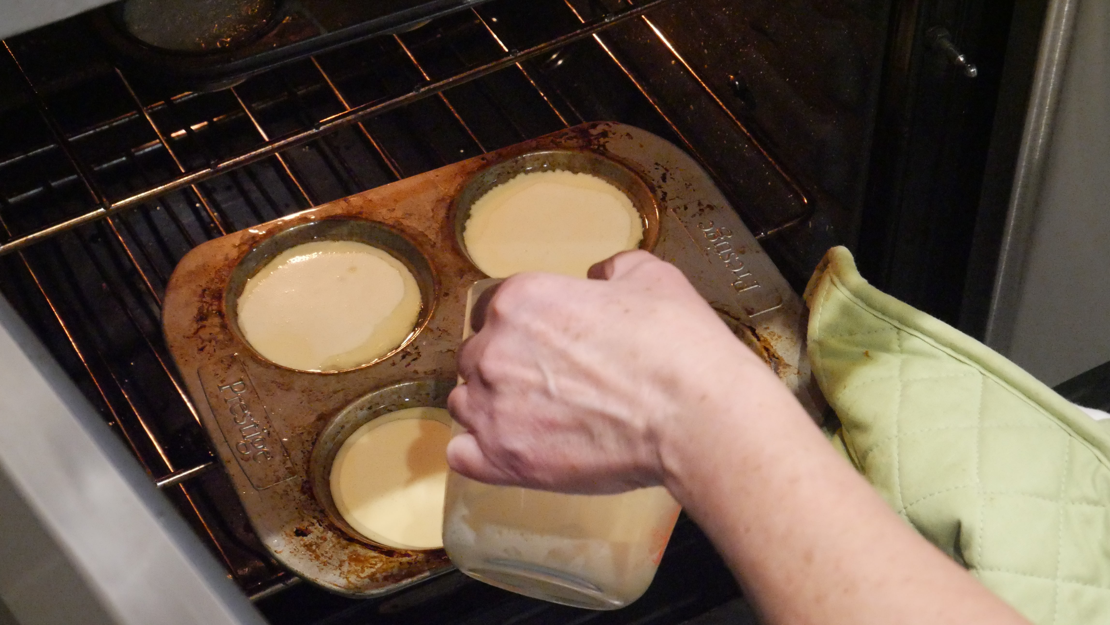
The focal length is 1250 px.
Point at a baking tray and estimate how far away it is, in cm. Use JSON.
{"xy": [439, 335], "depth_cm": 52.4}
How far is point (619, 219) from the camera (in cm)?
56.8
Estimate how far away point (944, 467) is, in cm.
39.5
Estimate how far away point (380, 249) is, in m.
0.564
